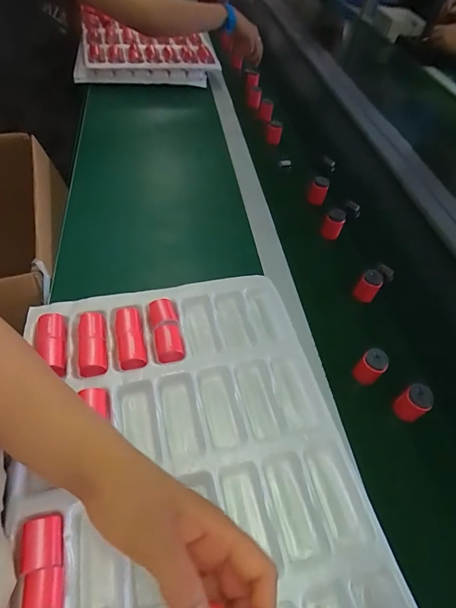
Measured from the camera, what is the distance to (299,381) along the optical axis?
0.413m

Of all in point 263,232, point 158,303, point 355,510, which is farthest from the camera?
point 263,232

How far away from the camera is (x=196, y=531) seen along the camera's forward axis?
0.755ft

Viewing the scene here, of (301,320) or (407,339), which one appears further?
(407,339)

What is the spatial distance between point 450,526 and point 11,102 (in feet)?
4.155

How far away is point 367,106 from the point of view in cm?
104.6

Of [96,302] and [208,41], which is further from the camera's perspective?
[208,41]

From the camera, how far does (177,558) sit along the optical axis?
0.652ft

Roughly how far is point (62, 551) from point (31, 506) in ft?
0.159

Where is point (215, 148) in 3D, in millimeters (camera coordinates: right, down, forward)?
(-26, -326, 753)

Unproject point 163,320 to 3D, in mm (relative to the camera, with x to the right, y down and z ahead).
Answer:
(-79, 21, 437)

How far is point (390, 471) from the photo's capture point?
588mm

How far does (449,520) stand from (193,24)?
1079 millimetres

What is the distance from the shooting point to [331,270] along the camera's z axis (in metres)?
0.854

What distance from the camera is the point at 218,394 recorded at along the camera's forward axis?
42.2 cm

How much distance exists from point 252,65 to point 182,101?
25.8 cm

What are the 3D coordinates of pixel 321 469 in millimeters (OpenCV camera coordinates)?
(95, 168, 367)

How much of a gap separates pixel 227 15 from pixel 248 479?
98.1cm

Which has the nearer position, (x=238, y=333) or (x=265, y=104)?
(x=238, y=333)

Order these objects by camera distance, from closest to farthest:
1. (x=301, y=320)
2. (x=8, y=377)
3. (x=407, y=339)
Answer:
(x=8, y=377)
(x=301, y=320)
(x=407, y=339)

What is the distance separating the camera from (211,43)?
0.969 meters

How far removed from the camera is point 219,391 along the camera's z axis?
0.422 metres

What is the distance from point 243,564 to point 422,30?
165.4 centimetres
